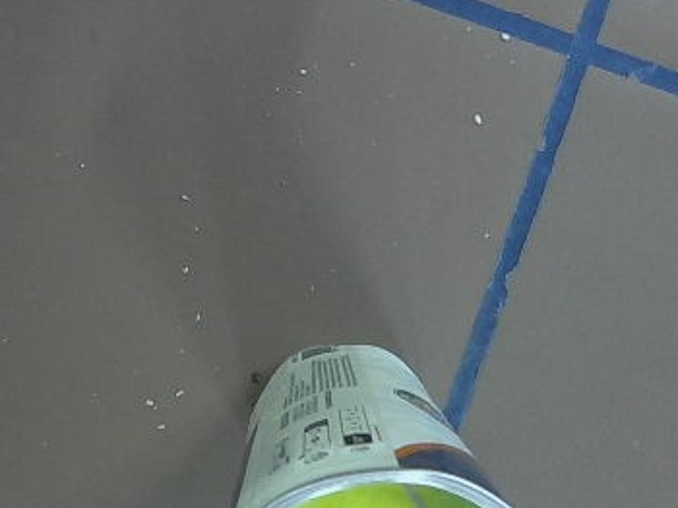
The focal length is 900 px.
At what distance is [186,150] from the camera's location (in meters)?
0.383

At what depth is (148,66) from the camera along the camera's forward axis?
381 mm

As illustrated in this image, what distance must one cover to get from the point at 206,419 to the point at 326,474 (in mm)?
196

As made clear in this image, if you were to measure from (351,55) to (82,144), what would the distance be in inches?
4.78

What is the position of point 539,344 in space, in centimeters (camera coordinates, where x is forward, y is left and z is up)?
(39.2, -8.7, -3.9)

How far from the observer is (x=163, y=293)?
386mm

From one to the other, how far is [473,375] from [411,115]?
0.378 ft

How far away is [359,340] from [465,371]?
48mm

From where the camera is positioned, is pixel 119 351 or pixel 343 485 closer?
pixel 343 485

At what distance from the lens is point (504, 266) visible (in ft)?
1.280

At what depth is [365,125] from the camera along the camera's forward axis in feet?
1.264

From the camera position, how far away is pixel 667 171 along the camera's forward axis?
0.391 meters

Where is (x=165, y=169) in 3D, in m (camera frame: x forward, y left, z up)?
(0.383, 0.074, 0.036)

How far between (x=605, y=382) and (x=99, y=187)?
23.4 cm

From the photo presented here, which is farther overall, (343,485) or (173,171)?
(173,171)

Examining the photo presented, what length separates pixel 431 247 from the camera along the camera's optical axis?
38.9 cm

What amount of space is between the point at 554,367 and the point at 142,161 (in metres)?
0.199

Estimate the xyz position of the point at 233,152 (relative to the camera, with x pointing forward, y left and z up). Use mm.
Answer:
(384, 45, 44)

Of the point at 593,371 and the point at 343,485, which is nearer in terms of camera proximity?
the point at 343,485

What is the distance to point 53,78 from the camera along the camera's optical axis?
14.97 inches

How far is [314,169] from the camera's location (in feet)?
1.265
